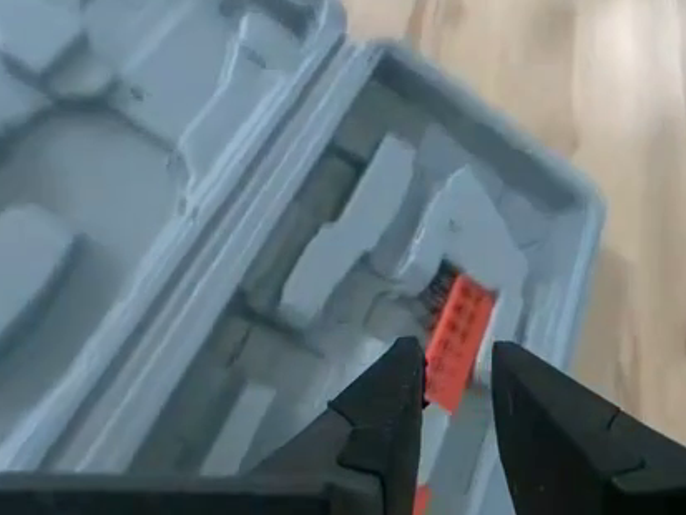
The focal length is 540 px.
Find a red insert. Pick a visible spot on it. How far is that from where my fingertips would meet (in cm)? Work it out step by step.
Where the fingertips would meet: at (453, 362), depth ≈ 11.0 cm
Red insert: at (459, 316), depth ≈ 19.0 cm
Forward = object depth - fingertip depth = 19.0 - 11.0 = 8.0 cm
Right of the fingertips ≈ 1.0 cm
Down from the fingertips ≈ -0.2 cm
Total distance = sqrt(forward^2 + right^2 + down^2) = sqrt(8.0^2 + 1.0^2 + (-0.2)^2) = 8.1 cm
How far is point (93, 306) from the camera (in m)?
0.156
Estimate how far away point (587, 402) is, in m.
0.076
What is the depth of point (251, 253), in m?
0.178
